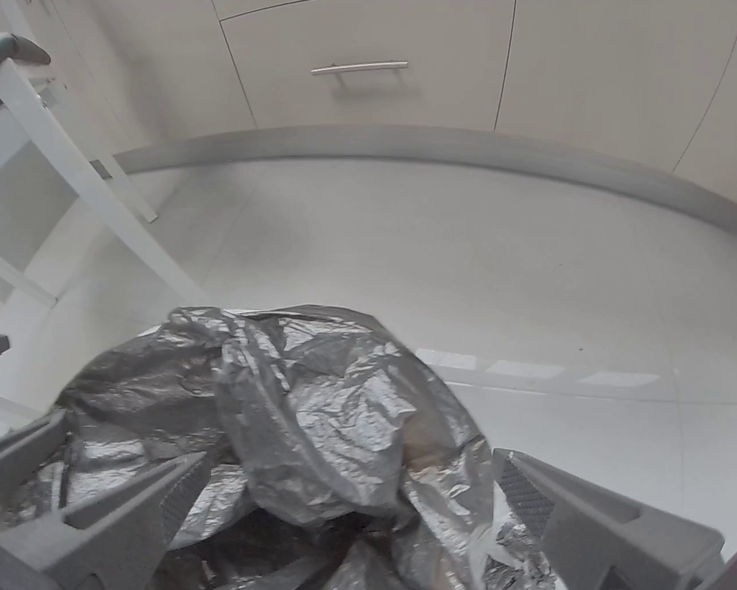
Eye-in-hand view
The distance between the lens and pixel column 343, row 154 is 64 cm.
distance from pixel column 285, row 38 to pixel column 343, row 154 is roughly 29 cm
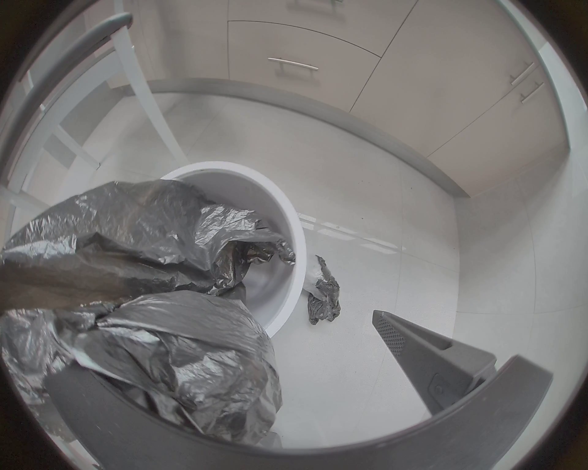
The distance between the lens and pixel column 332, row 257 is 44 cm.
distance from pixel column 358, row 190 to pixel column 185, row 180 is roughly 51 cm
